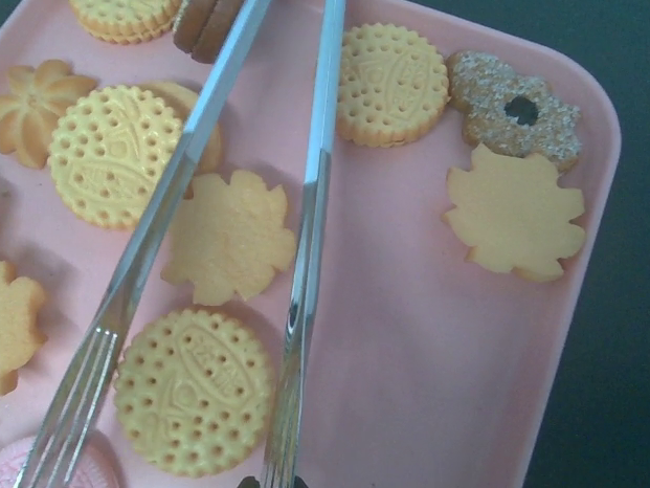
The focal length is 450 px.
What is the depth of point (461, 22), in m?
0.163
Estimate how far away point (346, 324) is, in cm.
14.3
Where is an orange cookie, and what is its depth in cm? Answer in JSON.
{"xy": [48, 89], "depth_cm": 16.1}
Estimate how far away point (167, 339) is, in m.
0.133
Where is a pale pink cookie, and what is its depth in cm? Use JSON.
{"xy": [91, 474], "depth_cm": 12.9}
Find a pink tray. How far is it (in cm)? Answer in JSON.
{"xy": [440, 340], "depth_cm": 14.0}
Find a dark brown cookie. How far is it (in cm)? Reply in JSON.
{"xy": [196, 21], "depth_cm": 15.6}
